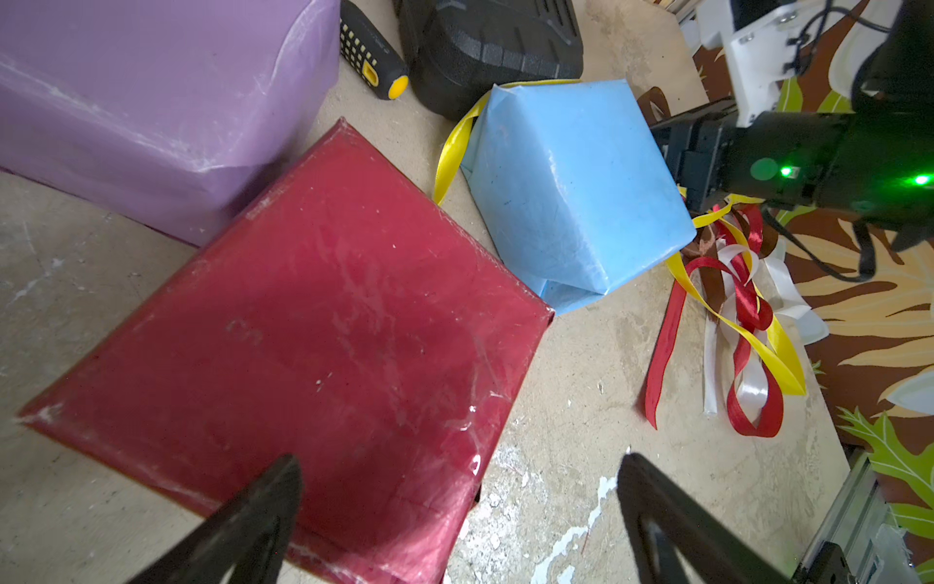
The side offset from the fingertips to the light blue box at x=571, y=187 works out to 0.065 m right.
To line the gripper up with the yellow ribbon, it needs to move 0.010 m left.
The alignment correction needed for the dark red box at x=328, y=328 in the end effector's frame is 0.050 m left and 0.022 m up.
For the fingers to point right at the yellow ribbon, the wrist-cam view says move up.
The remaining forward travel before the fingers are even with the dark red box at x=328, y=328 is 0.039 m.
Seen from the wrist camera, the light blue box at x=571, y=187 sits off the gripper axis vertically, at 0.050 m up.
